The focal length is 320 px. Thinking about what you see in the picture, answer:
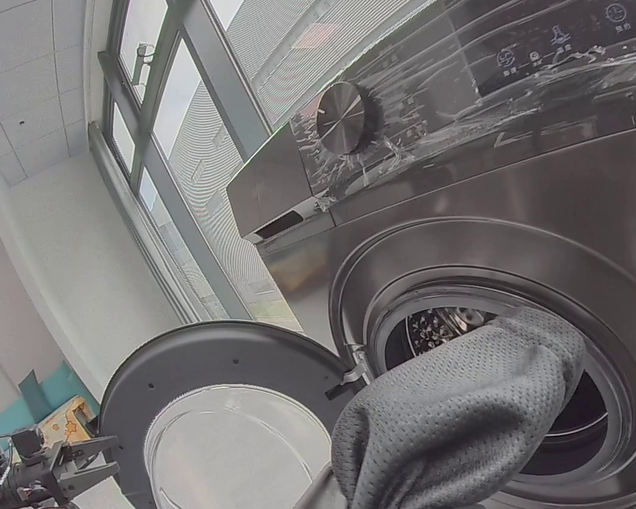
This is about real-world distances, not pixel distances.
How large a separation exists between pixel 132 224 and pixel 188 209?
4.531 feet

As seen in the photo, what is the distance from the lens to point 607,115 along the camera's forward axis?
0.12 metres

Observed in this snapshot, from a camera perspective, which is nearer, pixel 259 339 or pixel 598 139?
pixel 598 139

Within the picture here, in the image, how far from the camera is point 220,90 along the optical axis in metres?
1.33

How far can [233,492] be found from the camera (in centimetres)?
42.6

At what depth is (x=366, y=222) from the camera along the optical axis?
0.30 metres

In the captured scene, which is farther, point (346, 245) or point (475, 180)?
point (346, 245)

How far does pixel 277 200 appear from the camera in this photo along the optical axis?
0.39 m

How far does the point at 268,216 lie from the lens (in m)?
0.41

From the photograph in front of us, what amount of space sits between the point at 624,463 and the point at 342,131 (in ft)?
1.43

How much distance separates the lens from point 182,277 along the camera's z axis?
3.73 m

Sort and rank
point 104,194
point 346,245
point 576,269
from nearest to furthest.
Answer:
point 576,269 < point 346,245 < point 104,194

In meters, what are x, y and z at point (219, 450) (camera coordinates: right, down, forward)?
(-0.154, 0.284, 0.410)

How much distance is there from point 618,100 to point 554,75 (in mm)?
38

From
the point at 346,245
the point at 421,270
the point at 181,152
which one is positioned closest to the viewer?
the point at 421,270

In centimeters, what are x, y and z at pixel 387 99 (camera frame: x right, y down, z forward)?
(5.0, -11.9, 22.7)

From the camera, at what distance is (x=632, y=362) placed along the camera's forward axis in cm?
16.6

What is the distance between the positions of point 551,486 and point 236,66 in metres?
1.75

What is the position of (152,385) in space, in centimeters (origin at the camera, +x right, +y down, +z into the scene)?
(-23.9, 17.7, 40.2)

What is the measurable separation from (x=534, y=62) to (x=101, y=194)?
14.073 ft

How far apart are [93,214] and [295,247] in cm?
393.1

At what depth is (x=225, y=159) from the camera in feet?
5.81
